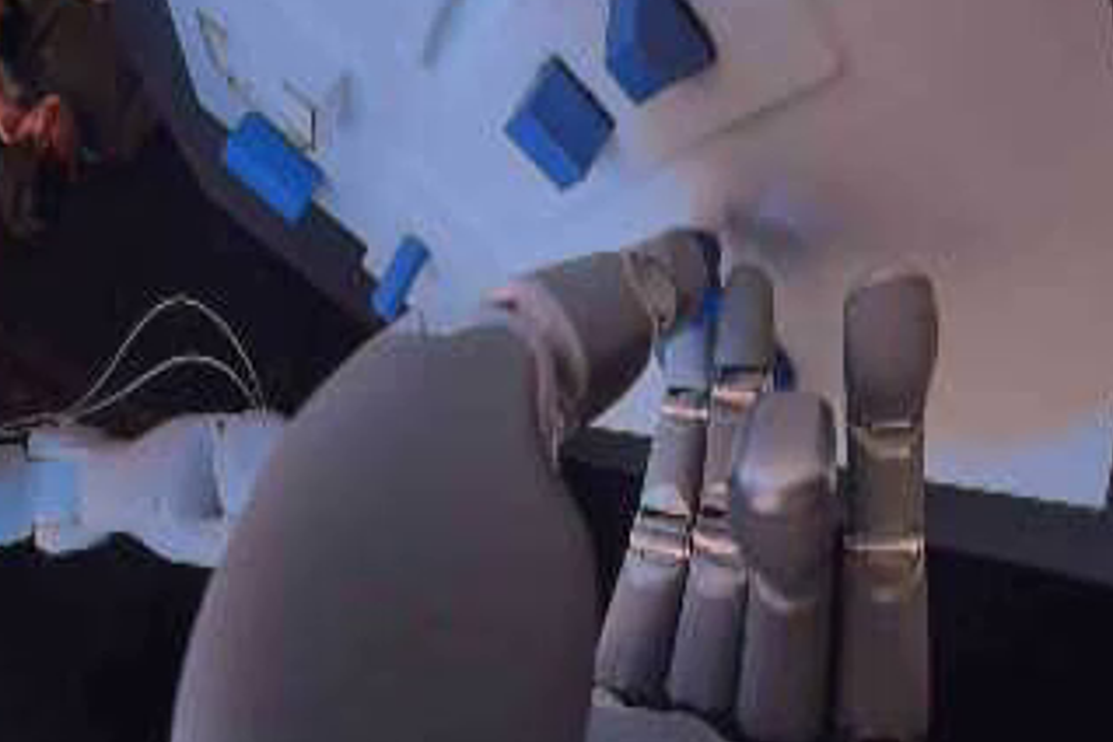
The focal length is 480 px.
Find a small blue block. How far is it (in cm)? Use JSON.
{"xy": [561, 127], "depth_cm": 10.9}
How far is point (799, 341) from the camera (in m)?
0.154
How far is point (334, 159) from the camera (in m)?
0.233
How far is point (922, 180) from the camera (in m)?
0.083
